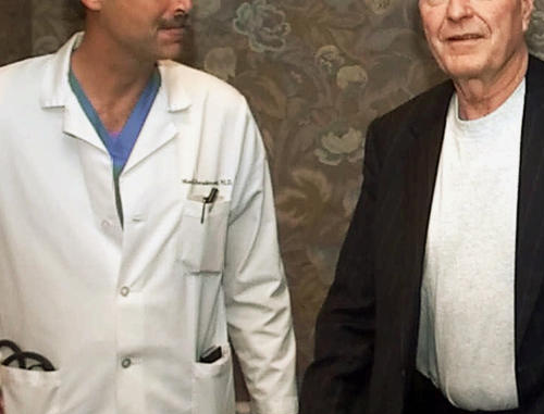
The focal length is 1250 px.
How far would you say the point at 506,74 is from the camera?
1.89 m

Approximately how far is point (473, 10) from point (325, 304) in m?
0.56

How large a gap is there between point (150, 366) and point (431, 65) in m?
1.10

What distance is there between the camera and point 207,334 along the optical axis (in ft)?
6.74

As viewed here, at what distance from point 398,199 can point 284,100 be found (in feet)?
2.74

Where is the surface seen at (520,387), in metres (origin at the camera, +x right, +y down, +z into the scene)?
(0.36, 0.26, 1.76)

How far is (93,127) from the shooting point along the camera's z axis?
195 centimetres

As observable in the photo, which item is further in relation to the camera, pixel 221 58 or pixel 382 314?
pixel 221 58

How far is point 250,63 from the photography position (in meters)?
2.73

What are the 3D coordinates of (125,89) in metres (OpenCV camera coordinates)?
(-0.23, -0.19, 2.00)

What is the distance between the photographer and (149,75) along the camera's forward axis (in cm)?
203

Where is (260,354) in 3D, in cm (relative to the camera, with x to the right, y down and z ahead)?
(-2, 25, 211)

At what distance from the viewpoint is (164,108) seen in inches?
78.9

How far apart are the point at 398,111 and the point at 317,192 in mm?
706

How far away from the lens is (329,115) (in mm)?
2739

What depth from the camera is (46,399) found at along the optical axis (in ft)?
6.27

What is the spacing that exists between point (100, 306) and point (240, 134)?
1.22 feet

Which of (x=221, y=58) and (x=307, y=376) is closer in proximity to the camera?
(x=307, y=376)

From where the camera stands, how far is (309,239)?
278cm

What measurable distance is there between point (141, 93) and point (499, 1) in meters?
0.59
